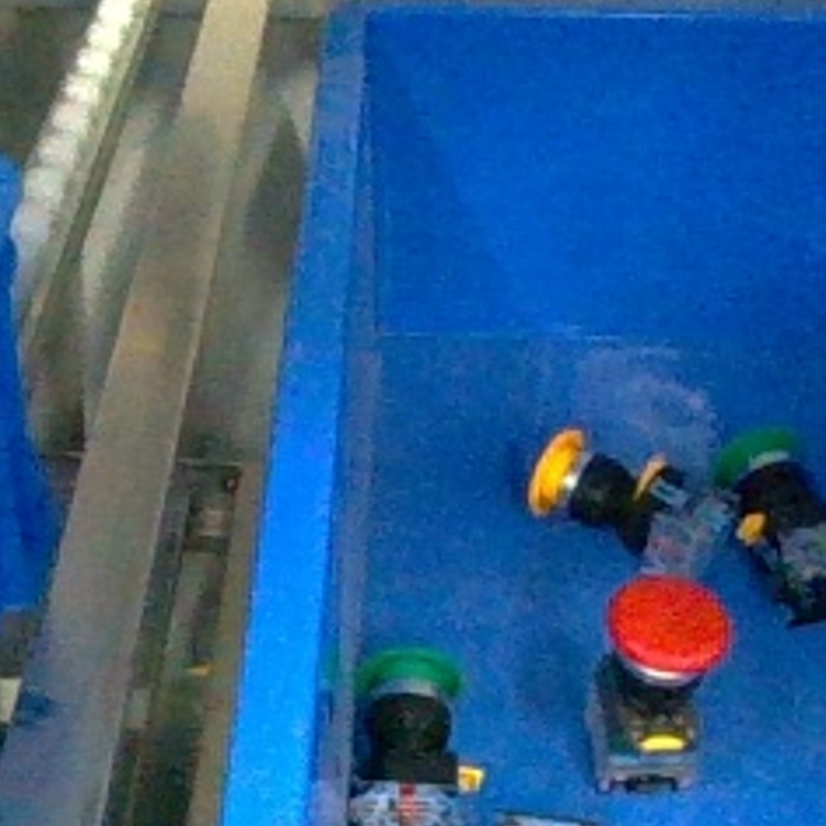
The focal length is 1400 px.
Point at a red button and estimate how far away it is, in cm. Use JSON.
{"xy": [666, 621], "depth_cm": 47.6}
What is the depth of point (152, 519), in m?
0.50
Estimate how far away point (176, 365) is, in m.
0.57
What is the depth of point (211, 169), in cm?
71.2
